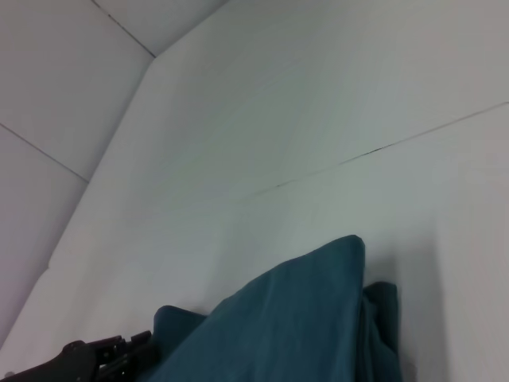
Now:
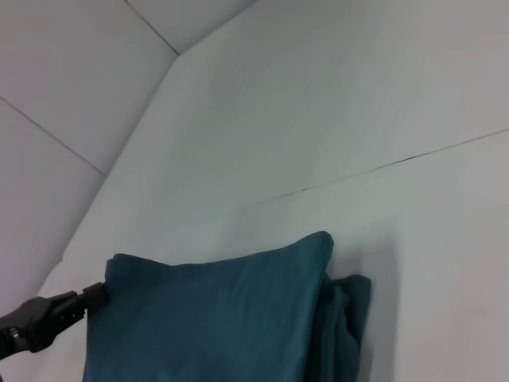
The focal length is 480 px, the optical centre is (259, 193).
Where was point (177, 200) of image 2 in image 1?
[159, 201]
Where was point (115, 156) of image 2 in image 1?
[97, 161]
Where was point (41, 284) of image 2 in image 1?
[29, 292]
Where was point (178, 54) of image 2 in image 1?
[154, 56]
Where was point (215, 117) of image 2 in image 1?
[193, 118]
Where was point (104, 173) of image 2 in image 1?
[86, 180]
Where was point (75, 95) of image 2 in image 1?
[53, 102]
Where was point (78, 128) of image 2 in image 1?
[57, 136]
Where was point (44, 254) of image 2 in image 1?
[30, 263]
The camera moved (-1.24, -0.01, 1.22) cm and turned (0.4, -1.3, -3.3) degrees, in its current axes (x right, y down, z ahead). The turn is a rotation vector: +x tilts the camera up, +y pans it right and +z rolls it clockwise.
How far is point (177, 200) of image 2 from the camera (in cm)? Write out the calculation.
Match in image 1: (159, 201)
Lens distortion: small
Corrected for the turn = (159, 201) rotated by (-0.4, 1.3, 3.3) degrees = (170, 199)
Shift in x = 170 - 177 = -7 px, too small to triangulate
Depth by eye ~ 69.4 cm
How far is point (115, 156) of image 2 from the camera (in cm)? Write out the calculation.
Match in image 1: (97, 161)
Lens distortion: small
Corrected for the turn = (97, 161) rotated by (-0.4, 1.3, 3.3) degrees = (111, 156)
Shift in x = 111 - 115 = -4 px, too small to triangulate
Depth by eye ~ 105.7 cm
